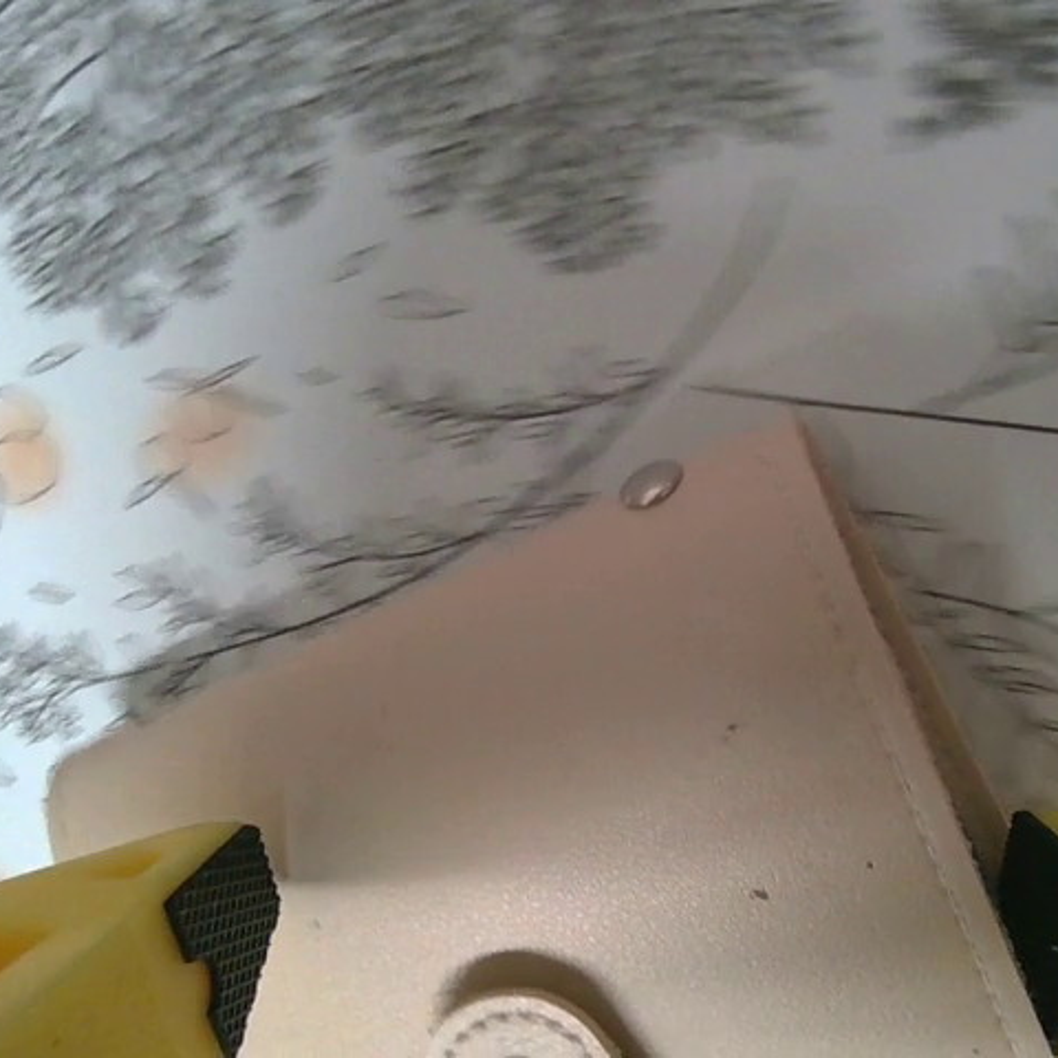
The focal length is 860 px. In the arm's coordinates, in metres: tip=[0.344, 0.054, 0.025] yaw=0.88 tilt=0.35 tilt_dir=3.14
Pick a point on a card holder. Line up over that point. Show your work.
Card holder: at (578, 752)
Where the gripper would land: (636, 856)
Error right in the picture: about -0.006 m
Error up in the picture: about 0.011 m
Picture right, in the arm's axes = (cos(yaw), sin(yaw)) = (cos(0.88), sin(0.88)) = (0.637, 0.771)
Picture up, in the arm's axes = (-sin(yaw), cos(yaw)) = (-0.771, 0.637)
Move = error right * picture right + error up * picture up = -0.006 * (0.637, 0.771) + 0.011 * (-0.771, 0.637) = (-0.012, 0.002) m
Target = tip + move = (0.344, 0.054) + (-0.012, 0.002) = (0.332, 0.056) m
Length of the move = sqrt((-0.012)^2 + 0.002^2) = 0.012 m
Lined up already (within 0.02 m)? 0.012 < 0.02, so yes
